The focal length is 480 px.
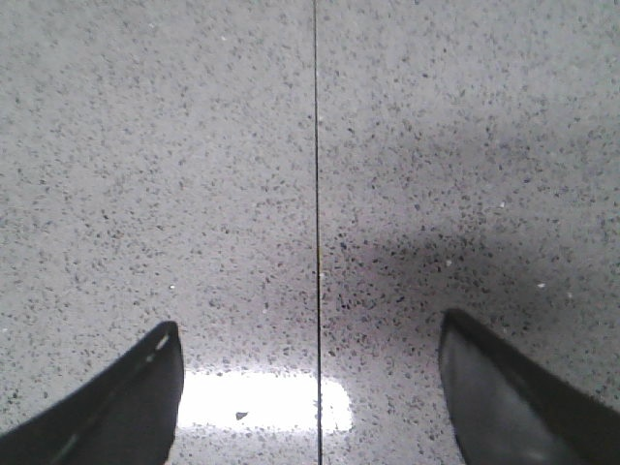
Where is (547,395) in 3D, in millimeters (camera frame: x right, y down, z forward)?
(38, 28, 76)

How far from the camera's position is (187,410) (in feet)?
0.816

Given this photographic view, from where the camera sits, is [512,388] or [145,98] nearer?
[512,388]

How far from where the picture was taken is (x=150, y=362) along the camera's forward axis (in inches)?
3.63

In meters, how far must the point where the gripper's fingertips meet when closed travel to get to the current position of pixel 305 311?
0.134

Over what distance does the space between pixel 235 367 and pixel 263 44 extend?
0.591ft

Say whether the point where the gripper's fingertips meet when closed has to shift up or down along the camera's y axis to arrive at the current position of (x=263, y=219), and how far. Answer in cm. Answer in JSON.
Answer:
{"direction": "up", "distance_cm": 3.3}

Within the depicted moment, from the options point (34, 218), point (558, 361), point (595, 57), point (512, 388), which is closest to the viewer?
point (512, 388)

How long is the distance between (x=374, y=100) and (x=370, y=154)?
31 mm

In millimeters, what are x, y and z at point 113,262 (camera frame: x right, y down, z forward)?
(-107, 22, 265)

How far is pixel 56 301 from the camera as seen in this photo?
10.45 inches

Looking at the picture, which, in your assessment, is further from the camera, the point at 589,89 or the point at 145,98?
the point at 145,98

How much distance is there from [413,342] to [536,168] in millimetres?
110

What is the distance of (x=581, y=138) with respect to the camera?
0.247 m

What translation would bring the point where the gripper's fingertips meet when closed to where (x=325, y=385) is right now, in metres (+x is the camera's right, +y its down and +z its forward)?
(0.006, 0.051, 0.126)

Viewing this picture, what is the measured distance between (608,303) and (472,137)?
10.5cm

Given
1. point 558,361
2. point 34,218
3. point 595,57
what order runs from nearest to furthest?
point 558,361 < point 595,57 < point 34,218

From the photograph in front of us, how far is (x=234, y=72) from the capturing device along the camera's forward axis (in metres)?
0.275

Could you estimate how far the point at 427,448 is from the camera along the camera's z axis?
233 mm

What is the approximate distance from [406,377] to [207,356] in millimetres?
103

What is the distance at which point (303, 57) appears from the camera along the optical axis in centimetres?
27.1

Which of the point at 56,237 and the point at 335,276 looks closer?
the point at 335,276

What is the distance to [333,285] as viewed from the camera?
0.820 feet

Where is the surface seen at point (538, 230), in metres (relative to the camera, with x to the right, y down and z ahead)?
(0.117, 0.004, 0.243)

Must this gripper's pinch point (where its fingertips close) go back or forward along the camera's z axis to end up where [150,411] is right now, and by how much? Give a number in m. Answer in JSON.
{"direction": "back", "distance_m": 0.025}

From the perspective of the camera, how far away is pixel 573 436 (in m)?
0.065

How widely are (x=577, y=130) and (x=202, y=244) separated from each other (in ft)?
0.675
